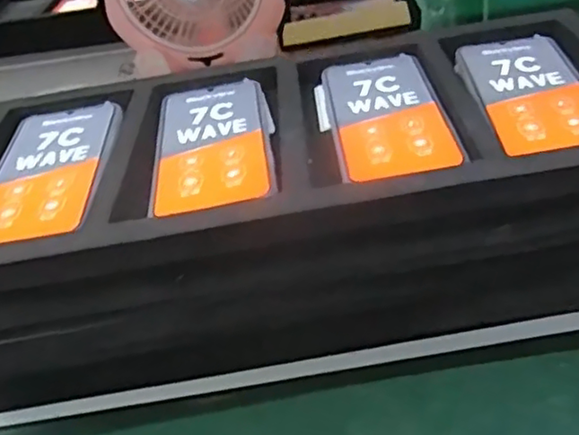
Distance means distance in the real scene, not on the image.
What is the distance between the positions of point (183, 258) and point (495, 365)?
24.2cm

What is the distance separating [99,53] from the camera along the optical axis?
0.99 m

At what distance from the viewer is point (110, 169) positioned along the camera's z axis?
41.9cm

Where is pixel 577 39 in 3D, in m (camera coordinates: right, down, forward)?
(0.225, -0.139, 0.454)

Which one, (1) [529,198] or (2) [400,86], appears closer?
(1) [529,198]

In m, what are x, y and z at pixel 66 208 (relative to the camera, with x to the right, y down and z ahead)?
(-0.138, -0.007, 0.400)

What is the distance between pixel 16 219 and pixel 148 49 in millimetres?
513

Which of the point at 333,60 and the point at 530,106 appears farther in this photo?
the point at 333,60

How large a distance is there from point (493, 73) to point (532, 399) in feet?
0.77

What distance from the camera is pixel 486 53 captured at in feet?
1.52

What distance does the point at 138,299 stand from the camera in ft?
1.23

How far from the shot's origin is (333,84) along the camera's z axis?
0.47m

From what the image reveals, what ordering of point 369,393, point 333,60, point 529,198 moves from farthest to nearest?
1. point 333,60
2. point 369,393
3. point 529,198

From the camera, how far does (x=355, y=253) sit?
36.1 centimetres

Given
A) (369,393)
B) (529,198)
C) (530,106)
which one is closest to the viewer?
(529,198)

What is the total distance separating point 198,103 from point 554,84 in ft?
0.87

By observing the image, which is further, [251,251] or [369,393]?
[369,393]

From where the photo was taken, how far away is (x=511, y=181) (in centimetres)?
33.1

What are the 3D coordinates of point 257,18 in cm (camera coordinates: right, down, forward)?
(-4.2, -26.5, 81.0)

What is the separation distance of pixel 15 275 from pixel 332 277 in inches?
6.98

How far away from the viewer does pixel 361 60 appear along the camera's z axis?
491mm

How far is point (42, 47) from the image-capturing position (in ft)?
3.44

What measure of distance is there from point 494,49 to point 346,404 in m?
0.29
